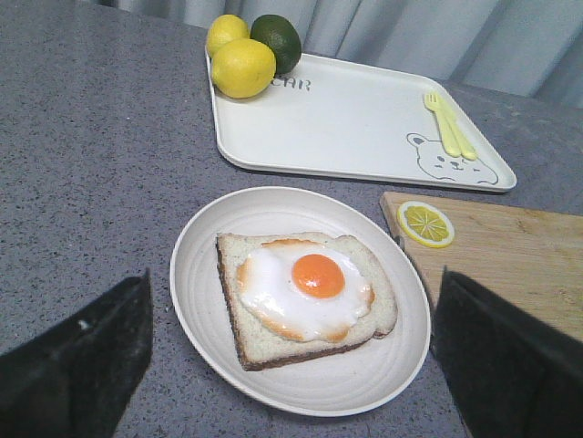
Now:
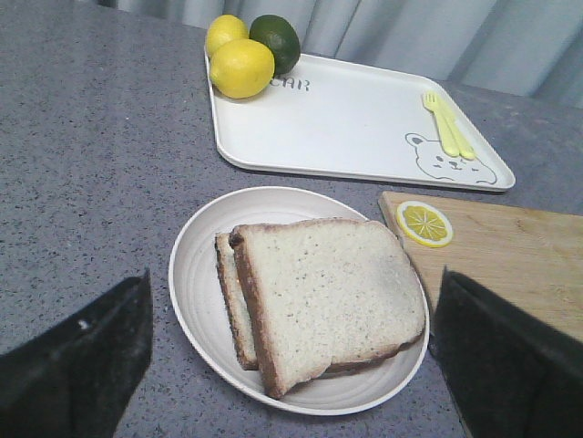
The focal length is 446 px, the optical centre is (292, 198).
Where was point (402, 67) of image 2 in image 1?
[403, 67]
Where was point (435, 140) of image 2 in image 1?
[437, 141]
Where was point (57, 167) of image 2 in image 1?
[58, 167]
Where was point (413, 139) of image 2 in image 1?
[414, 139]
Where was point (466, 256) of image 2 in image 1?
[468, 257]
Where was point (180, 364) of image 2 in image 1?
[181, 365]
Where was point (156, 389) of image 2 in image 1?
[157, 389]
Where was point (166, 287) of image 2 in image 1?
[167, 288]
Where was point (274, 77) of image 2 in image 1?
[275, 76]
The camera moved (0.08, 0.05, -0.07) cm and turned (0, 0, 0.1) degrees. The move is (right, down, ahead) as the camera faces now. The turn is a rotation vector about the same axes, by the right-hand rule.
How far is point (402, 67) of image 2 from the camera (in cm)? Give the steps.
Same point in image 1: (403, 67)
Lens distortion: small
Corrected for the turn = (403, 67) rotated by (0, 0, -0.1) degrees = (403, 67)
Disparity in x = 403 − 402 = 1 px, too small to triangulate
Depth by eye ≈ 80.8 cm
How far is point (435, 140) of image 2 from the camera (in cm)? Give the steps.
Same point in image 1: (437, 141)
Lens distortion: small
Corrected for the turn = (437, 141) rotated by (0, 0, -0.1) degrees = (437, 141)
Disparity in x = 437 − 435 = 2 px, too small to triangulate
Depth by eye ≈ 60.8 cm
